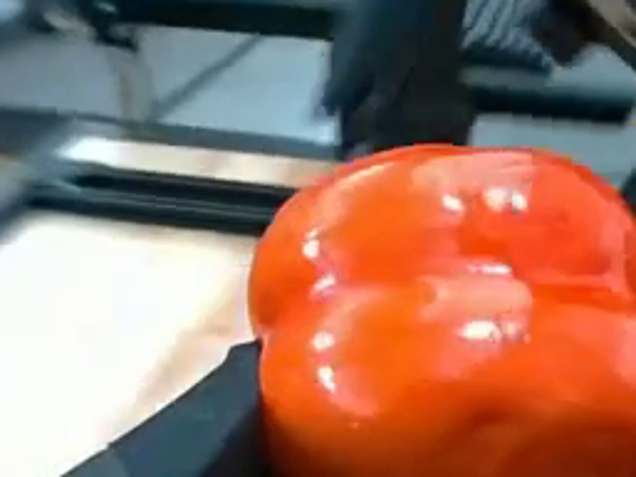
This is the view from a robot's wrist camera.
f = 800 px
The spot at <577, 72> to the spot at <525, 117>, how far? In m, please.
0.085 metres.

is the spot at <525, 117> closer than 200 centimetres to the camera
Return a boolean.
True

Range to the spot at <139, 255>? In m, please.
0.726 metres.

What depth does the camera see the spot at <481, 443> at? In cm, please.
8.0 centimetres.

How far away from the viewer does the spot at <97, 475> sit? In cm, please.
7.2 centimetres.

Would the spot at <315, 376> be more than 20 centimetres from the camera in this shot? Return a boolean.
False

